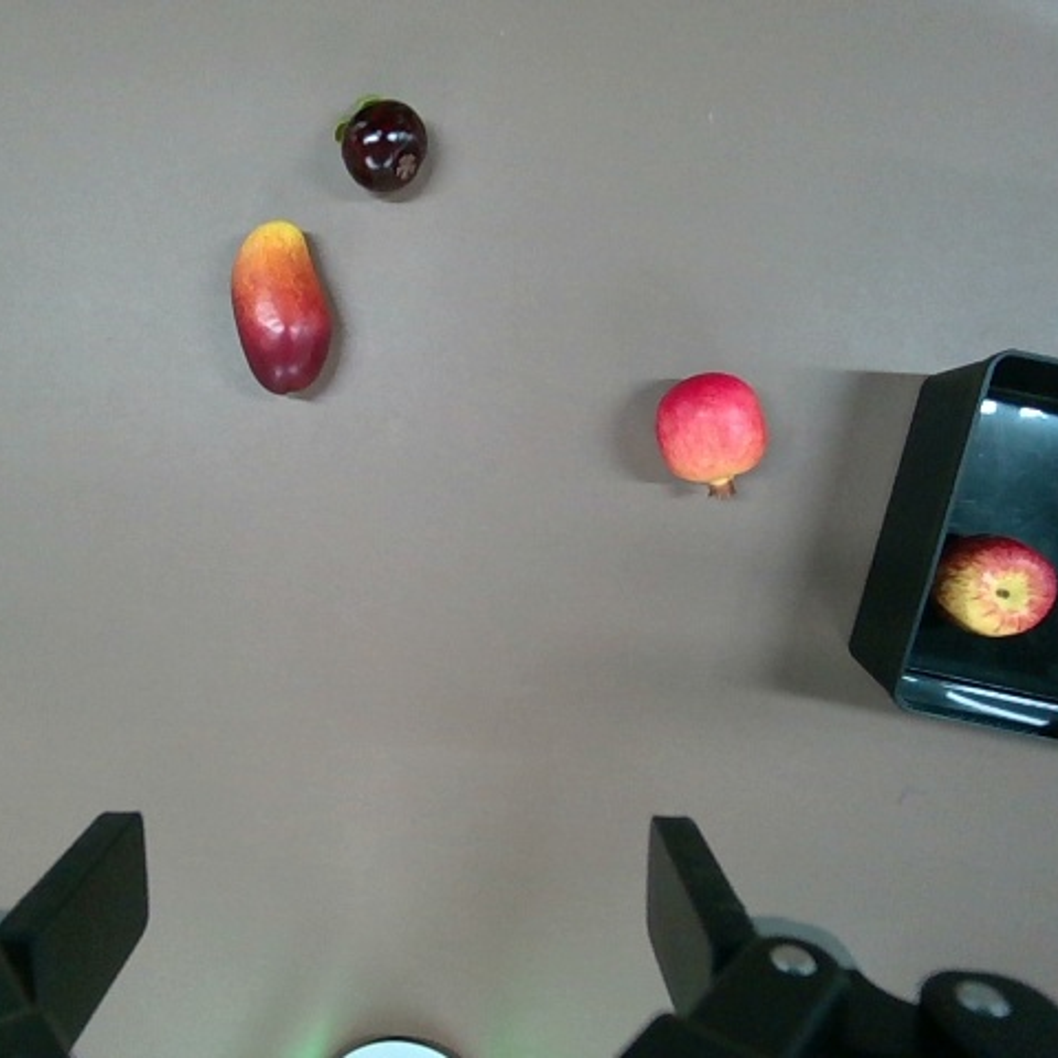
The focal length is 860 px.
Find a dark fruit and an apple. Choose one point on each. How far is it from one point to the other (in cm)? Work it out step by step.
Dark fruit: at (382, 137), depth ~ 58.2 cm
Apple: at (995, 585), depth ~ 58.5 cm
Gap across the image ~ 52.2 cm
Depth gap = 58.5 - 58.2 = 0.3 cm
Distance = sqrt(gap across the image**2 + depth gap**2) = sqrt(52.2**2 + 0.3**2) = 52.2 cm
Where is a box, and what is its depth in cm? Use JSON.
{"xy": [1028, 446], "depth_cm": 63.5}
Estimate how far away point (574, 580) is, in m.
0.669
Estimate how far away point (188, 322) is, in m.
0.658
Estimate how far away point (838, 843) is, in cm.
68.7
